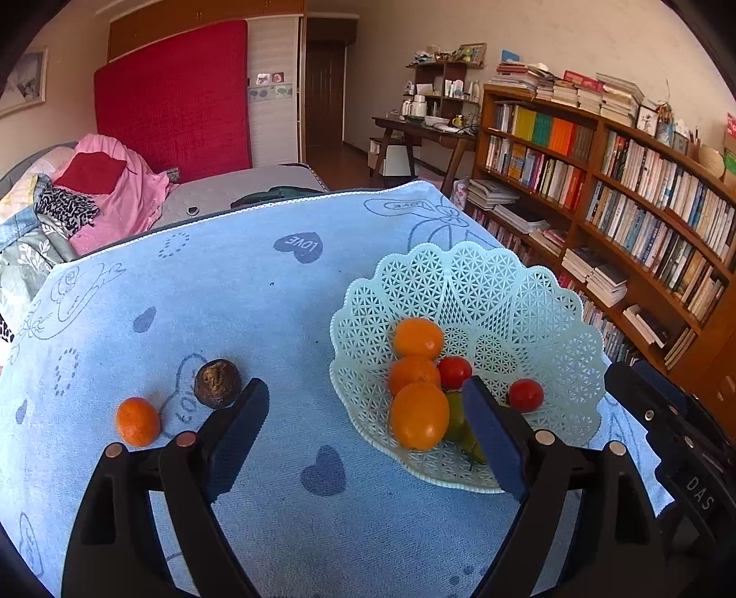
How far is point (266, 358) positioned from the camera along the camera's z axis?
0.759 ft

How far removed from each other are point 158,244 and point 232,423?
0.421 metres

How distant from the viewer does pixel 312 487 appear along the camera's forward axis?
158 millimetres

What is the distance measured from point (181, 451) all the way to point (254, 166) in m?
3.355

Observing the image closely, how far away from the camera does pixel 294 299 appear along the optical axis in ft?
0.929

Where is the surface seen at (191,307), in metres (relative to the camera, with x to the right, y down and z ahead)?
(-0.188, 0.004, 0.265)

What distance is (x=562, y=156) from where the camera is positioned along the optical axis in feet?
3.254

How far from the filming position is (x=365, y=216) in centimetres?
41.8

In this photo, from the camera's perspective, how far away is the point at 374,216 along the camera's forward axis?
1.373 feet

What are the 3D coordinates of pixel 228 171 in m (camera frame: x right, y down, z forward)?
(-1.411, -1.365, 2.445)

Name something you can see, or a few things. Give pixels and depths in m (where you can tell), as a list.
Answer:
- tall bookshelf [618, 188]
- pink blanket [124, 193]
- dark wrinkled fruit [217, 383]: 0.185 m
- green fruit [456, 414]: 0.168 m
- blue towel [276, 299]: 0.282 m
- mint lattice basket [506, 299]: 0.250 m

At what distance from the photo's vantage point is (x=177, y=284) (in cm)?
28.9

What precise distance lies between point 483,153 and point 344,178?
5.874 ft

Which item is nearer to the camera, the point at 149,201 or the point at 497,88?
the point at 497,88

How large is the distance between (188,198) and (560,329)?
6.299 feet

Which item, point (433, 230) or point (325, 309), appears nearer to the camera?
point (325, 309)

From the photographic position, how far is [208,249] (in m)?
0.348

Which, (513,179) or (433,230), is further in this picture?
(513,179)
